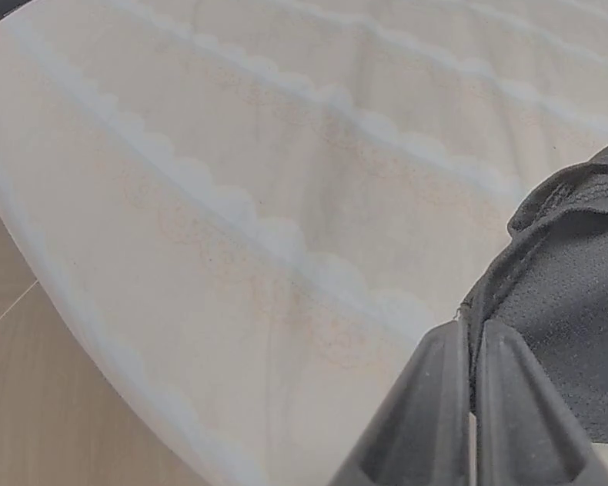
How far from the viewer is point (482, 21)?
0.781 ft

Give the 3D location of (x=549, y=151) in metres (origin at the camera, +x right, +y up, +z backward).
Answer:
(0.121, 0.043, -0.171)

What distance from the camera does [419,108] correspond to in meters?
0.198

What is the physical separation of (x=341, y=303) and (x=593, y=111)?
18.0 cm

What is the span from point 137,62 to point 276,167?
0.459 ft

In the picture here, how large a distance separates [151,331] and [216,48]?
17.7cm

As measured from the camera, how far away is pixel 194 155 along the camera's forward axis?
0.201 meters

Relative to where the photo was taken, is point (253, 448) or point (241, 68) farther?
point (241, 68)

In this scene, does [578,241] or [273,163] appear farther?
[273,163]

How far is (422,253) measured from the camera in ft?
0.515

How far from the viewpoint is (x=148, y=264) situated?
0.176 metres

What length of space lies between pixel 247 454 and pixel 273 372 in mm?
29

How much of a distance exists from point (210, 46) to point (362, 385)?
0.726 ft

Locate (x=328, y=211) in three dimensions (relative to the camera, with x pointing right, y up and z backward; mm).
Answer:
(10, 13, -173)

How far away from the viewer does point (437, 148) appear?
183 millimetres

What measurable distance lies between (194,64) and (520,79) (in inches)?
8.01

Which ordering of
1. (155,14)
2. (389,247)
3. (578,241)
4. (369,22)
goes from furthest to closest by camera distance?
(155,14)
(369,22)
(389,247)
(578,241)

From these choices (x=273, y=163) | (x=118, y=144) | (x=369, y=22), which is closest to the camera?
(x=273, y=163)

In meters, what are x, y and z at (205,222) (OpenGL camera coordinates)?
(-0.042, 0.008, -0.180)

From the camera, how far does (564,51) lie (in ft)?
0.690

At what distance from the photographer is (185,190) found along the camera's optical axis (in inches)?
7.51

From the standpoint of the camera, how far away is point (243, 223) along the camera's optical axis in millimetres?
176
